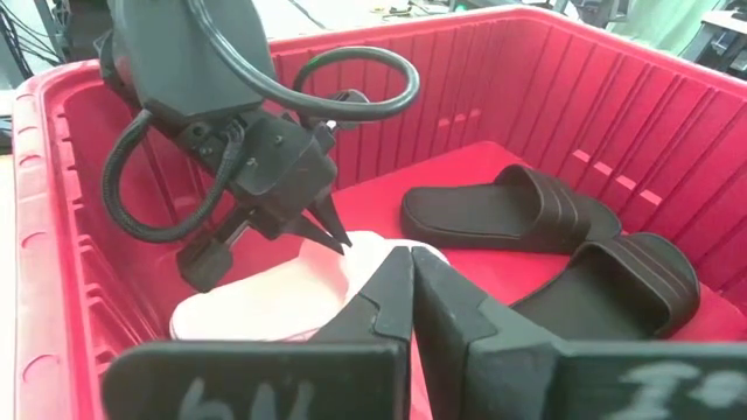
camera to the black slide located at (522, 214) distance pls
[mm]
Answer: 453 mm
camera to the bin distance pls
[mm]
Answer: 519 mm
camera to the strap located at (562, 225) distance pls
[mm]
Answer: 424 mm
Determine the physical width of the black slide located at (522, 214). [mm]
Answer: 104 mm
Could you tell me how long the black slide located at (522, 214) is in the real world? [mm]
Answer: 263 mm
